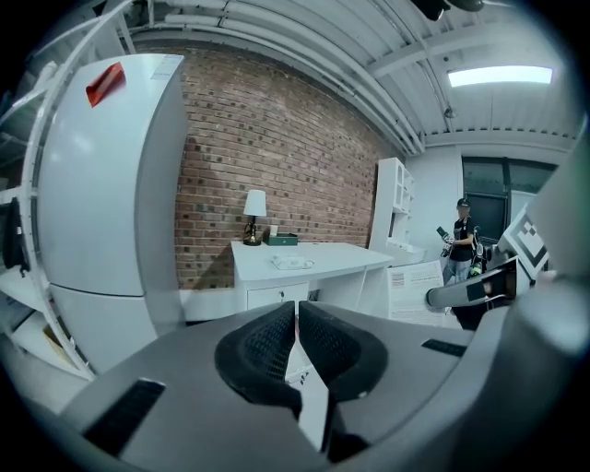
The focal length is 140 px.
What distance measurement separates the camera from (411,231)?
2488mm

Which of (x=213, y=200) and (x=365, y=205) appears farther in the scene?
(x=365, y=205)

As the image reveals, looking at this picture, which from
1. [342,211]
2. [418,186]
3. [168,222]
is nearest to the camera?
[168,222]

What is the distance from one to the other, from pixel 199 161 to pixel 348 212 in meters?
1.602

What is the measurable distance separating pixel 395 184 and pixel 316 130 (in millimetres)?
1273

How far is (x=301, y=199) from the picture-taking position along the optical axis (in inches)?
51.02

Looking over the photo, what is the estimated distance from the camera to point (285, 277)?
576 millimetres

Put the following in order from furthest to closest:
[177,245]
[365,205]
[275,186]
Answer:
[365,205] → [275,186] → [177,245]

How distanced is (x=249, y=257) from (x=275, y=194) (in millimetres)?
636

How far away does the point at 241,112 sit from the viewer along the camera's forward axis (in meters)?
0.867

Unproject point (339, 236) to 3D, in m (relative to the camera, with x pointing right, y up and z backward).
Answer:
(0.524, -0.024, -1.661)

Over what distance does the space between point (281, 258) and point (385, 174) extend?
6.606 feet

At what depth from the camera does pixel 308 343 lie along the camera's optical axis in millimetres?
87

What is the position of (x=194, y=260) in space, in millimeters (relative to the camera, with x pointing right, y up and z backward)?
(-768, -194, -898)

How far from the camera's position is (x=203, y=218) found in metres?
0.895

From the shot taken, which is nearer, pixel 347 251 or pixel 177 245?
pixel 177 245

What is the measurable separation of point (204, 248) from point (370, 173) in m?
2.209

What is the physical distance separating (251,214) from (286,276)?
0.546 metres

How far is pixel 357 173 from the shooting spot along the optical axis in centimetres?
165.9

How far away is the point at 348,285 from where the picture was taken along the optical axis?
1153 millimetres

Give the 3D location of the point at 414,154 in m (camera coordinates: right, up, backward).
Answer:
(2.591, 1.772, -2.280)

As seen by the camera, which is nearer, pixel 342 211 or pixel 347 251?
pixel 347 251

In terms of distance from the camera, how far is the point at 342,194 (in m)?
1.569
